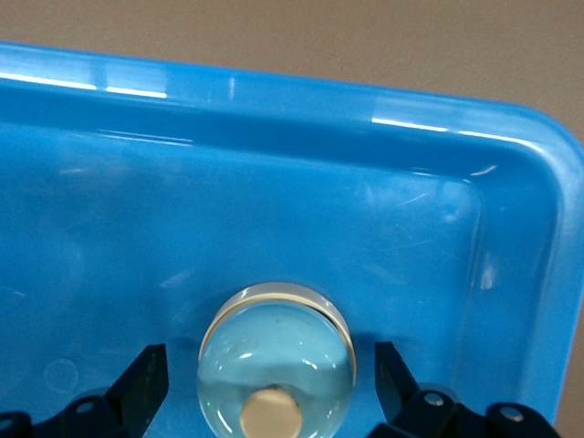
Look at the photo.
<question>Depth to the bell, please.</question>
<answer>about 4.6in</answer>
